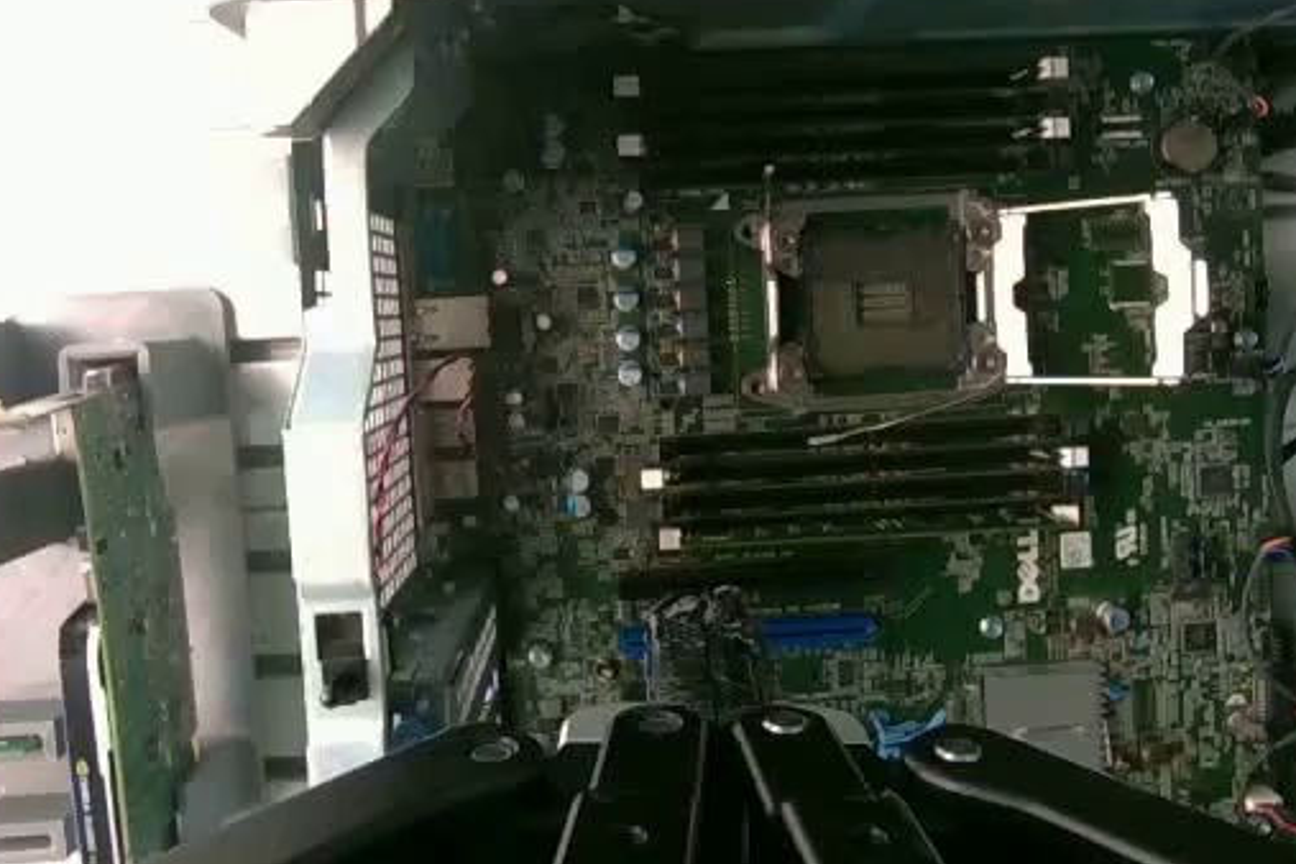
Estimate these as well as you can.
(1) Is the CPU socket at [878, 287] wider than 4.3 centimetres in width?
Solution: yes
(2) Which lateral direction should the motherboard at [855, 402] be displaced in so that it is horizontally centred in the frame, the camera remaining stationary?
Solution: left
